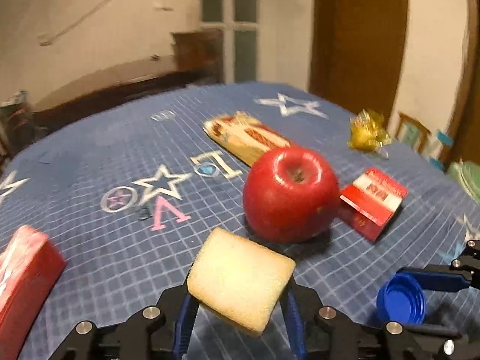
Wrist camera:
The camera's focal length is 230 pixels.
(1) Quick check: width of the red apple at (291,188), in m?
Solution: roughly 0.069 metres
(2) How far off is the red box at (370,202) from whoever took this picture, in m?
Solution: 0.188 metres from the camera.
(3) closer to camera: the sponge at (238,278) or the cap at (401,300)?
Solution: Should be the sponge.
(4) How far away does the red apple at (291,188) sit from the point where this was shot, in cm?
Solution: About 14.8 centimetres from the camera.
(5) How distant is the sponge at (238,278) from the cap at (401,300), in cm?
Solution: Looks like 12.0 centimetres.
